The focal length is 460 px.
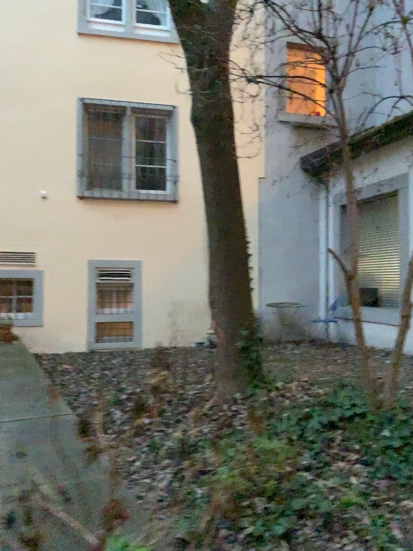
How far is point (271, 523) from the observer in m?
2.11

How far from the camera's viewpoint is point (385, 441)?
2.72 metres

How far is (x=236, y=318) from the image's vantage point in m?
3.68

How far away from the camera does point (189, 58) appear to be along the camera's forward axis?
3043 mm

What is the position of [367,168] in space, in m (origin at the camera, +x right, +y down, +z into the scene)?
(1.29, -0.81, 3.64)

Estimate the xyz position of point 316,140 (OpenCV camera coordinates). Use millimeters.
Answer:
(925, -1083, 3826)

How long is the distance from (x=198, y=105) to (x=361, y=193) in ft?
4.87

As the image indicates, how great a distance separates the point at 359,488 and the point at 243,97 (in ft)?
9.08

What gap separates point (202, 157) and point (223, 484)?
8.08ft

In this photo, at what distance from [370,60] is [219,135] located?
4.21ft

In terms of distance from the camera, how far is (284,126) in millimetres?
3654

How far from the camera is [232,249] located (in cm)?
373

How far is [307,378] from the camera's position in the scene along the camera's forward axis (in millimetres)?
3582

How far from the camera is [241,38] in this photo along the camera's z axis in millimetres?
3246

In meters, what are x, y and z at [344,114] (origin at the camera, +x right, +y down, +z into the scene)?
(1.07, -1.20, 3.52)

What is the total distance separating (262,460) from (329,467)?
1.23ft

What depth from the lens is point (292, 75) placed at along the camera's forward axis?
250 centimetres

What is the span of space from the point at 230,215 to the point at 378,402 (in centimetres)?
176
